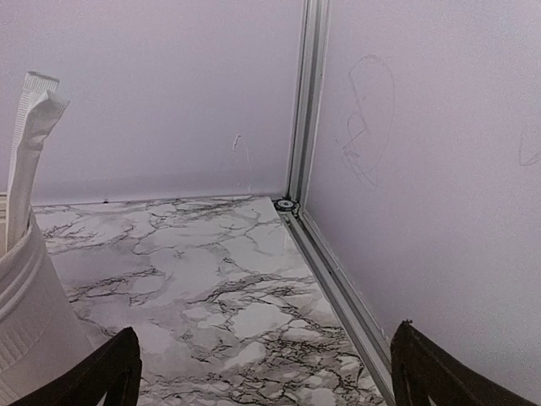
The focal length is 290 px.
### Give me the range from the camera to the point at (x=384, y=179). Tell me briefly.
Approximately 30.6 centimetres.

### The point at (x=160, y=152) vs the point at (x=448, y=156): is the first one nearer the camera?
no

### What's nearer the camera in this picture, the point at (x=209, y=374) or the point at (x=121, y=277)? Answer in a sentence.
The point at (x=209, y=374) is in front.

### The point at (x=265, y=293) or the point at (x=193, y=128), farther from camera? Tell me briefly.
Probably the point at (x=193, y=128).

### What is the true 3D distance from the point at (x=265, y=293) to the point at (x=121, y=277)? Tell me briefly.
Roughly 16.1 centimetres in a straight line.

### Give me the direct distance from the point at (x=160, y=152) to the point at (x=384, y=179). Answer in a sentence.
The distance is about 34.7 centimetres.

